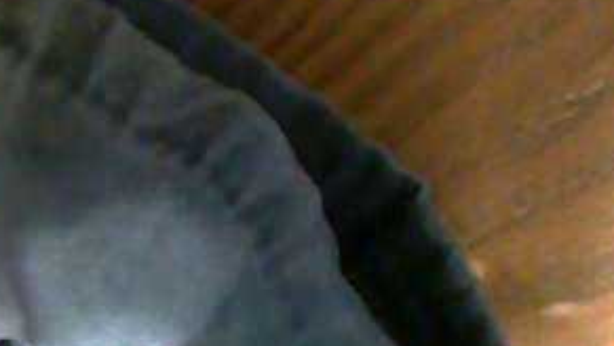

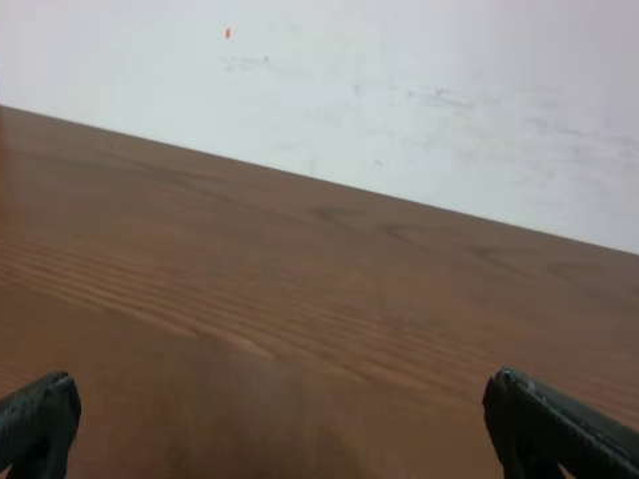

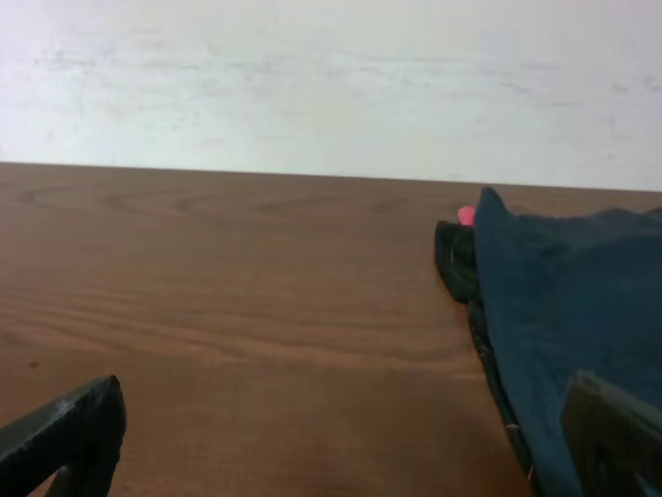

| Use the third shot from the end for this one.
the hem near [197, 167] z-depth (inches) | 3.5 |
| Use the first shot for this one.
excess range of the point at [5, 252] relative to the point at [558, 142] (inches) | 0.9 |
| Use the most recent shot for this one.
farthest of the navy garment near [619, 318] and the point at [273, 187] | point at [273, 187] |
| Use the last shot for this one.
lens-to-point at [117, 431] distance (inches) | 3.7 |
